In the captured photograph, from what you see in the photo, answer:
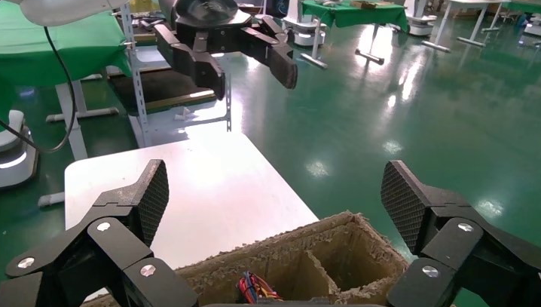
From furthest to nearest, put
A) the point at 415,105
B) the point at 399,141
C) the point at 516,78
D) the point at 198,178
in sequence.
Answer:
the point at 516,78 → the point at 415,105 → the point at 399,141 → the point at 198,178

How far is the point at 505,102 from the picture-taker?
3018 millimetres

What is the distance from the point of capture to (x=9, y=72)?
48.50 inches

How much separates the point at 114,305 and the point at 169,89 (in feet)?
5.146

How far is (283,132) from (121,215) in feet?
7.737

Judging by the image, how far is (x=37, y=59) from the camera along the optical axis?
48.66 inches

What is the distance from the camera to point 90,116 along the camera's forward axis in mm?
2487

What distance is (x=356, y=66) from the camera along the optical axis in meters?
3.620

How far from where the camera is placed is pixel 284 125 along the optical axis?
8.313 ft

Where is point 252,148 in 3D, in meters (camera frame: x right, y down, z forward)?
(-0.059, -0.015, 1.069)

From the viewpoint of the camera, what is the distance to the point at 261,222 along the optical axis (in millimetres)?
796

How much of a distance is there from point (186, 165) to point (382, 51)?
12.259ft

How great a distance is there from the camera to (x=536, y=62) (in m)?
3.918

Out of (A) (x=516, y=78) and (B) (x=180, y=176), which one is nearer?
(B) (x=180, y=176)

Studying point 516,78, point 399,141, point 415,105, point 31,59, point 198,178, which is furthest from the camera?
point 516,78

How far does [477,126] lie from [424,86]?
748mm

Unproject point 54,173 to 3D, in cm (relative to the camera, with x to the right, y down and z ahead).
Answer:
(-132.2, 12.5, 193.1)

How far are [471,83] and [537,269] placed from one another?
3.873 meters

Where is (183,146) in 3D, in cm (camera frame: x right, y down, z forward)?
(-28.8, -2.2, 107.1)

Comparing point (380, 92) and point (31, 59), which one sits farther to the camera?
point (380, 92)

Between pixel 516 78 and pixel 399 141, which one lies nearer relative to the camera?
pixel 399 141

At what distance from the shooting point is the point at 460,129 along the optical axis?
2604 mm

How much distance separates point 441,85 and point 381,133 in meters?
1.261
